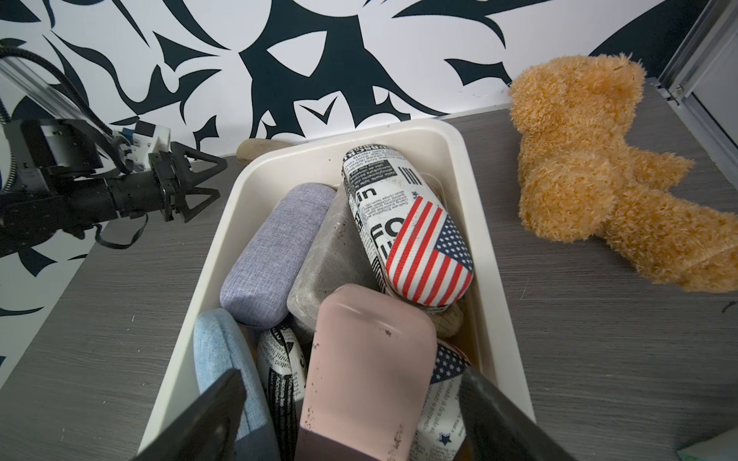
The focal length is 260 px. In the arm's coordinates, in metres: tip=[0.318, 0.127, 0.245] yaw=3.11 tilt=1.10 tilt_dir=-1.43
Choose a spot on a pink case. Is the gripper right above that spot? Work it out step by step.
Pink case: at (371, 331)
Where the gripper would land: (387, 394)
Offset right in the image ≈ -0.004 m
Offset up in the image ≈ 0.026 m
Image right, in the arm's axes = (cos(yaw), sin(yaw)) = (cos(3.11), sin(3.11)) = (-1.000, 0.032)
Image up, in the arm's axes = (-sin(yaw), cos(yaw)) = (-0.032, -1.000)
Move = offset right × image right + offset up × image up = -0.004 × (-1.000, 0.032) + 0.026 × (-0.032, -1.000) = (0.003, -0.026) m
Target = tip + move = (0.318, 0.127) + (0.003, -0.026) = (0.321, 0.101) m
Distance to move = √(0.003² + (-0.026)²) = 0.026 m
Lined up (within 0.02 m)? 0.026 ≥ 0.02, so no
